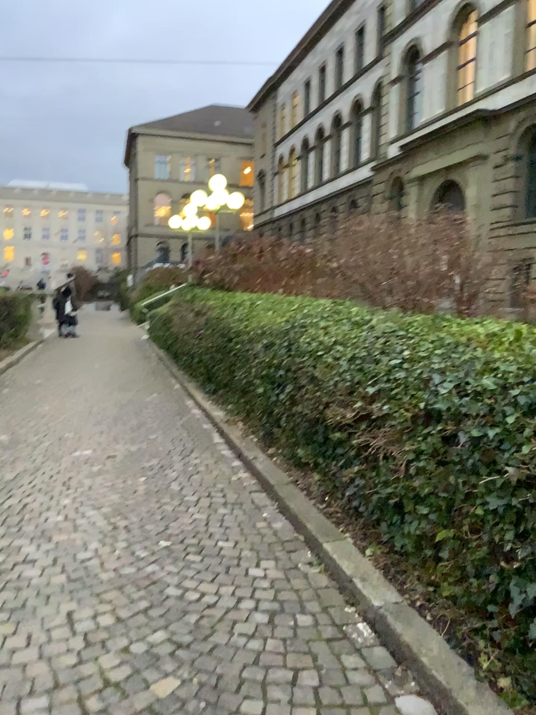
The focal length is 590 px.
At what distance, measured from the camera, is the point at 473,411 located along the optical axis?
2.65 m

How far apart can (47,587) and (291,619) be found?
1.21 metres

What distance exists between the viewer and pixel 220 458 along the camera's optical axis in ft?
16.2

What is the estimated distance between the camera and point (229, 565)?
3166 millimetres

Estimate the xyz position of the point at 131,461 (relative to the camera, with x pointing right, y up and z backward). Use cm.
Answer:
(-111, -85, -484)

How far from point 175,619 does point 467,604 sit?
125 centimetres

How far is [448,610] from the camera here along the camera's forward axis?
2477 mm

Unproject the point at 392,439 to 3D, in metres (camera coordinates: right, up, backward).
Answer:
(0.69, -0.46, -3.33)

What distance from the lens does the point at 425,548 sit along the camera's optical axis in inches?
110

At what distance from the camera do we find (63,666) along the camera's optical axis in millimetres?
2310

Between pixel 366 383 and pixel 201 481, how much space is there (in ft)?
5.13

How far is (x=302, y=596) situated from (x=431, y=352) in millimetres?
1457

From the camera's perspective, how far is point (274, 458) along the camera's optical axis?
15.7 ft

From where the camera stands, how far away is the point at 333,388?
421 cm

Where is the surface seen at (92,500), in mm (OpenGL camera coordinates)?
(-1205, -983, -4074)

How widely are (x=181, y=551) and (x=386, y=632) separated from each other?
4.22 ft

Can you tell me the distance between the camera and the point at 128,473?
460 centimetres

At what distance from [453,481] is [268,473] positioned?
2.12 m

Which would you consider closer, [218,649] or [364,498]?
[218,649]
